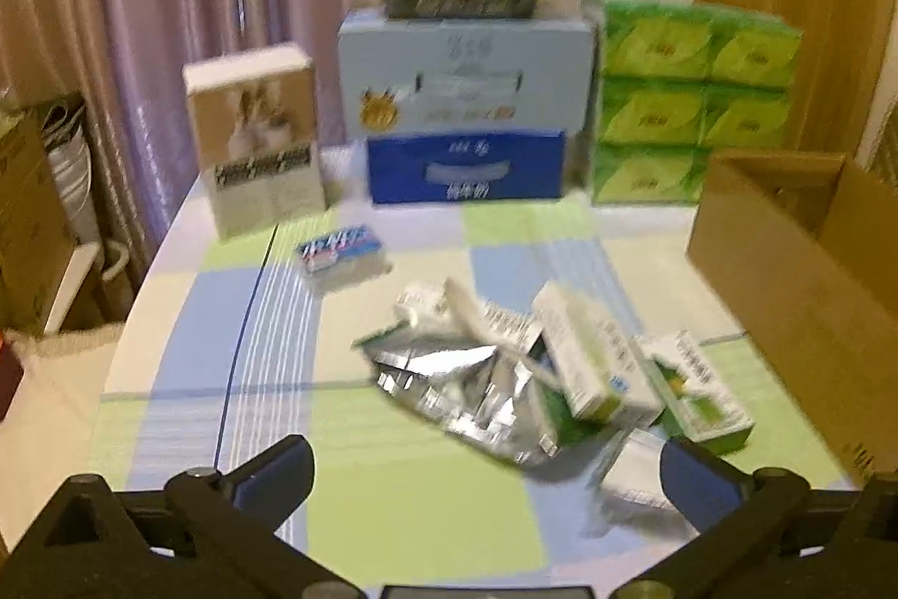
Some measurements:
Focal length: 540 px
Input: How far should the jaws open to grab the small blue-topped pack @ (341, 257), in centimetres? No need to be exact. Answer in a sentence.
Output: To fit around the small blue-topped pack @ (341, 257), the fingers should spread 8 centimetres.
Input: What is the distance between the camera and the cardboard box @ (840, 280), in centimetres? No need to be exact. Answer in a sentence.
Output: The camera is separated from the cardboard box @ (840, 280) by 35 centimetres.
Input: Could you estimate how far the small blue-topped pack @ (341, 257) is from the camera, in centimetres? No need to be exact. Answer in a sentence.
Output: The small blue-topped pack @ (341, 257) has a depth from the camera of 50 centimetres.
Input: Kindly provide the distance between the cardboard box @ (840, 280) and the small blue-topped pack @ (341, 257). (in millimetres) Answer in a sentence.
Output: The cardboard box @ (840, 280) and the small blue-topped pack @ (341, 257) sit about 435 millimetres from each other.
